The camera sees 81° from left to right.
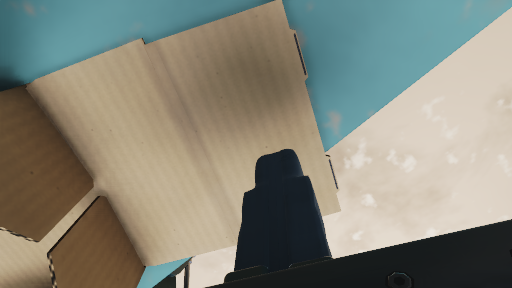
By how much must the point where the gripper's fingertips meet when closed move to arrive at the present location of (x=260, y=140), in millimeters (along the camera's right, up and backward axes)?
(-9, 15, -57)

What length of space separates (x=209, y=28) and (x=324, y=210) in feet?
0.51

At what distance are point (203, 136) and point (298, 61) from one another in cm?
8.1

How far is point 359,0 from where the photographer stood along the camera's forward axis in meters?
0.17

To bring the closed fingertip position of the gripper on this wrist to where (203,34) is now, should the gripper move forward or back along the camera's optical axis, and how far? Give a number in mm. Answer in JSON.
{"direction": "forward", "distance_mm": 30}

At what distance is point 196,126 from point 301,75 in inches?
3.07

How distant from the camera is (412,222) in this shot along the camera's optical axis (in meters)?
1.20

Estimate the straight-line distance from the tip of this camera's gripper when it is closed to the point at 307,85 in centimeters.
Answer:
7.0

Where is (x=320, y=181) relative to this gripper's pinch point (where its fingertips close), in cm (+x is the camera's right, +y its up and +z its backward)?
(3.5, -1.5, -7.0)

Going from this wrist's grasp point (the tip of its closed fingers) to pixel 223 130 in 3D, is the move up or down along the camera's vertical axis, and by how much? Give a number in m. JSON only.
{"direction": "up", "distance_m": 0.022}

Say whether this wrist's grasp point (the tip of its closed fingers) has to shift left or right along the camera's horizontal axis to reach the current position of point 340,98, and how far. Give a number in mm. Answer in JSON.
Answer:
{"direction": "right", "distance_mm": 44}

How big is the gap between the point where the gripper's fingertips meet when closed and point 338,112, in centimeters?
7.5

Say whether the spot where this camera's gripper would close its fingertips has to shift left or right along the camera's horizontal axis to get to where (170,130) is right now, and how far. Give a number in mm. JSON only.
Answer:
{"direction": "left", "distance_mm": 71}

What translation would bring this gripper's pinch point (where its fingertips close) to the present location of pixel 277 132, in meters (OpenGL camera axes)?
(0.003, 0.020, -0.055)

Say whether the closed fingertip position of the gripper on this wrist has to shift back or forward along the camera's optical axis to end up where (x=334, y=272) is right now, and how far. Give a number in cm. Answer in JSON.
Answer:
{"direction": "back", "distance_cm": 9.3}

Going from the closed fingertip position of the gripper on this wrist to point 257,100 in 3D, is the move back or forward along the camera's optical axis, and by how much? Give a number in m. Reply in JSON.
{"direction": "forward", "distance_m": 0.046}

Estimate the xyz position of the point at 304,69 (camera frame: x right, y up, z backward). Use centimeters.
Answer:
(3.0, 4.7, -18.8)

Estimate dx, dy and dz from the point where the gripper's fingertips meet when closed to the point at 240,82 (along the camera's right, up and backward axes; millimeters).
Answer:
(-22, 52, -41)

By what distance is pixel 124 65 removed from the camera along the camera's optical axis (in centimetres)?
19.0

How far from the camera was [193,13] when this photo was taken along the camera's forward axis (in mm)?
179
